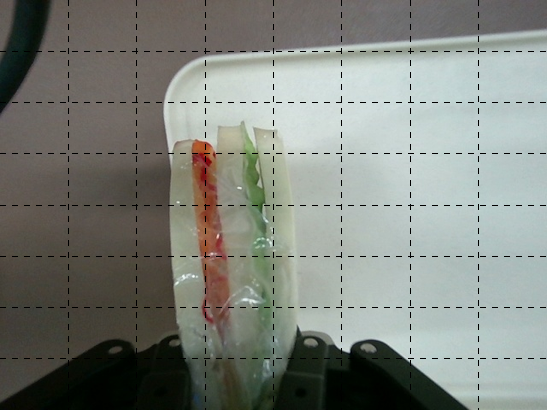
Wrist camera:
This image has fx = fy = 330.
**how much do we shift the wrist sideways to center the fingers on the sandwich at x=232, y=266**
left: 0.1 inches

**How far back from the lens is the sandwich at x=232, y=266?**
4.3 inches

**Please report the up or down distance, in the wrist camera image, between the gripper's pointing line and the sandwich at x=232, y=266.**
up: 1.7 inches

